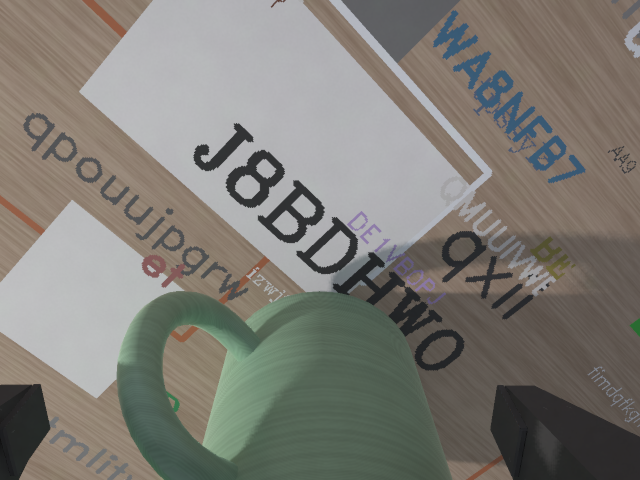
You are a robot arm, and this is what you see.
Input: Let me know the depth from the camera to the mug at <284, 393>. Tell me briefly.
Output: Estimated at 13.3 cm.
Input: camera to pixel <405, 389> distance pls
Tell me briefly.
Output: 14.7 cm or so.
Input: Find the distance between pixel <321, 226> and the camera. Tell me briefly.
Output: Maybe 17.5 cm.
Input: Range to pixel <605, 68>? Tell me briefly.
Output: 15.8 cm from the camera.
